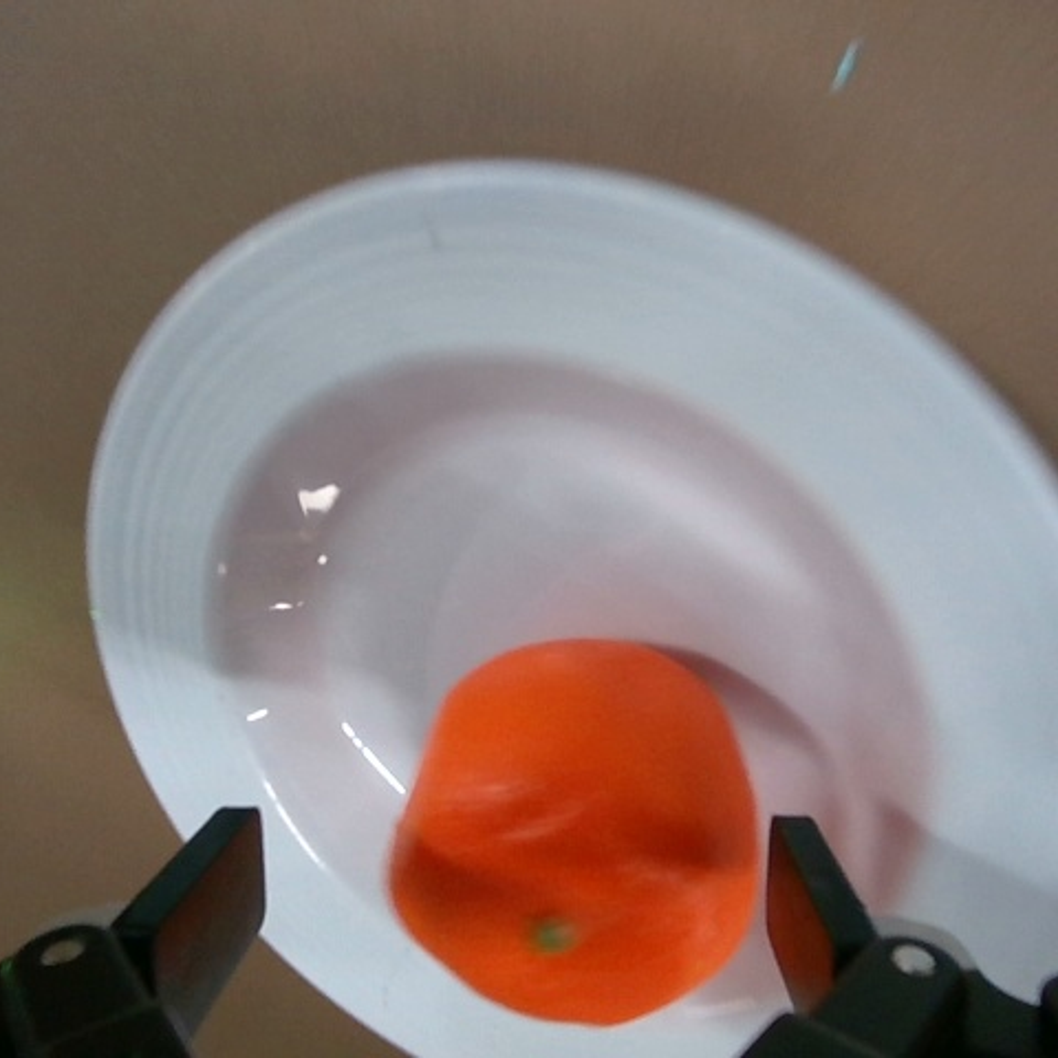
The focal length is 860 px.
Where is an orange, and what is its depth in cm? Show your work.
Pixel: (576, 862)
Endpoints: (525, 1015), (654, 649)
Apparent span = √((654 − 525)² + (1015 − 649)²) = 388 px
Actual span ≈ 6.8 cm
Depth = focal length × actual span ÷ apparent span = 860 × 6.8 ÷ 388 = 15.1 cm
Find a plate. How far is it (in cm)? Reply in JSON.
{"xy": [962, 508], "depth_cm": 13.0}
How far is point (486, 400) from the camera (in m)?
0.162
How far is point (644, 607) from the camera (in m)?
0.176
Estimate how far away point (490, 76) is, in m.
0.160
